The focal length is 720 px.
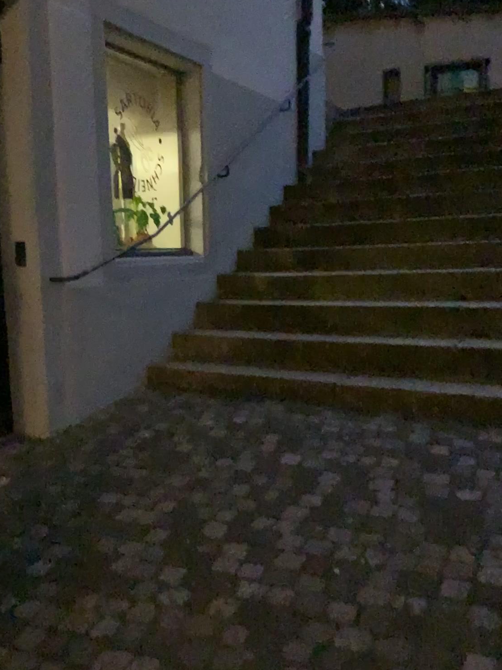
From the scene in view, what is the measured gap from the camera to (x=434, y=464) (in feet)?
9.80

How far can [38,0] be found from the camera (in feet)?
11.2

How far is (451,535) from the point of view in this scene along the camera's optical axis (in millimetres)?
2417

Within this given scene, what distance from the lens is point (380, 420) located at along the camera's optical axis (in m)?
3.55

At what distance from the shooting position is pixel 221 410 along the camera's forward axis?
3.85m

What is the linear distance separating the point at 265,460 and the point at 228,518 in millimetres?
533

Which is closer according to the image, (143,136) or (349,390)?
(349,390)

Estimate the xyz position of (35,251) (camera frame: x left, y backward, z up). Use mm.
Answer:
(1047, -3456, 407)

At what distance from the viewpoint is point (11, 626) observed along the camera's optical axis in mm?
2125

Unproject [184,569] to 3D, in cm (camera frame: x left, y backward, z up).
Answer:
(22, -236, -78)

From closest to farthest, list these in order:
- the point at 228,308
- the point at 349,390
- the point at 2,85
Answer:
the point at 2,85, the point at 349,390, the point at 228,308

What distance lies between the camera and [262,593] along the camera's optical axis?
7.22 feet

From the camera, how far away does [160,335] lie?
4531mm

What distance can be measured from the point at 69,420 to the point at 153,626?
6.08 feet

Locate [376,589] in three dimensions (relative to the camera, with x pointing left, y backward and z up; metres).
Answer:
(-0.38, -2.16, -0.77)

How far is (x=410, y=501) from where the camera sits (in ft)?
8.80

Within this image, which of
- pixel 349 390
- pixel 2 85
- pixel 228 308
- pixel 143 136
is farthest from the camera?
pixel 228 308

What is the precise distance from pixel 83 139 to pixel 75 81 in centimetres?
28

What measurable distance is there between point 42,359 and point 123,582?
152 centimetres

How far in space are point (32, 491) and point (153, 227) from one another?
2.24 metres

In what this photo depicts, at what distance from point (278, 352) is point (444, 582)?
7.54ft
